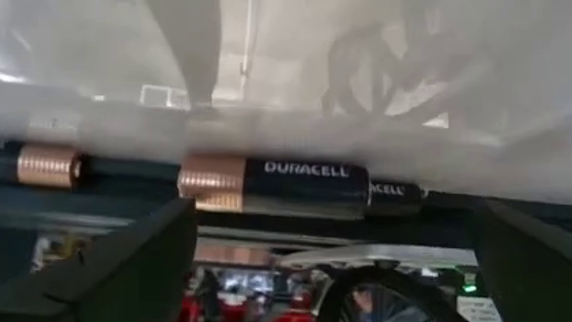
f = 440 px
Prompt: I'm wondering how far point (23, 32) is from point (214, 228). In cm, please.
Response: Roughly 8.0 cm.

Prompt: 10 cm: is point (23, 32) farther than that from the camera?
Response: No.

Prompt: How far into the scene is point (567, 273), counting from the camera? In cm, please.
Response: About 7.5 cm from the camera.

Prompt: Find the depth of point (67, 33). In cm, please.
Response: Depth: 6.7 cm.

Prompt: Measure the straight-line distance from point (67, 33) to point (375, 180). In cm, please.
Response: Around 9.7 cm.

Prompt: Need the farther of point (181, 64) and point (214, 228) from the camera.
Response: It would be point (214, 228).

